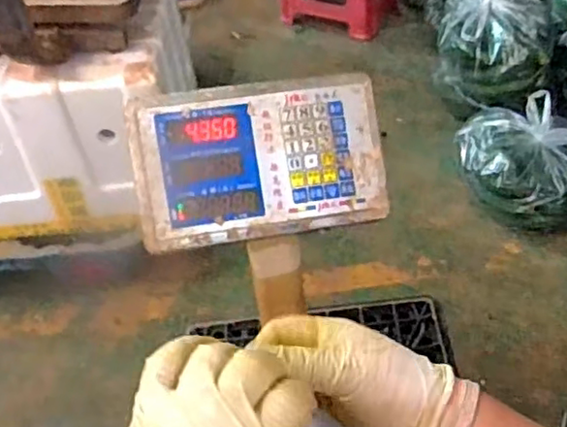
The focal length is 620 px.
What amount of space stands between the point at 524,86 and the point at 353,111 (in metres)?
0.964

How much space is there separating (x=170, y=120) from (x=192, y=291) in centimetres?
77.8

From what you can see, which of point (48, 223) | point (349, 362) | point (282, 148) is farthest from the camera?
point (48, 223)

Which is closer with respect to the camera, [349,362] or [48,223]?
[349,362]

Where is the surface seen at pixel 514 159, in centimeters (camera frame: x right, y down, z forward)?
(49.3, -11.4, 127.0)

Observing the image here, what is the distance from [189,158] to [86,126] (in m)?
0.521

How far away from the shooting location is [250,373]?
1.000 ft

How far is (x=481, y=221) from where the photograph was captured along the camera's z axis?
130.8 cm

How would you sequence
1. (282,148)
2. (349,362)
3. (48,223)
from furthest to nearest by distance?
(48,223) → (282,148) → (349,362)

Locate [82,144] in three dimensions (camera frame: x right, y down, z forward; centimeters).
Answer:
(-32.8, -11.4, 109.6)

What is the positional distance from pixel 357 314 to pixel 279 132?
40.6 centimetres

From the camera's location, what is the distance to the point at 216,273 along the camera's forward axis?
54.55 inches

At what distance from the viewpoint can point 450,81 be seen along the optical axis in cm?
153.4

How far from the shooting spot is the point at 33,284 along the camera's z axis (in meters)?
1.287

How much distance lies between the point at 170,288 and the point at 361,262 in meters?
0.401

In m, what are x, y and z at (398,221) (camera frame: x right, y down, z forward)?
(0.256, 0.019, 1.333)

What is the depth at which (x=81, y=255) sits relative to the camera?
4.179 ft

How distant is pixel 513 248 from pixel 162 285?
0.727 metres

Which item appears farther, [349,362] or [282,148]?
[282,148]

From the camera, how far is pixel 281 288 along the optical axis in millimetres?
779

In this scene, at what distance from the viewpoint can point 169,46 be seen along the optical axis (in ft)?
4.023

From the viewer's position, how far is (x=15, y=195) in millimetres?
1173
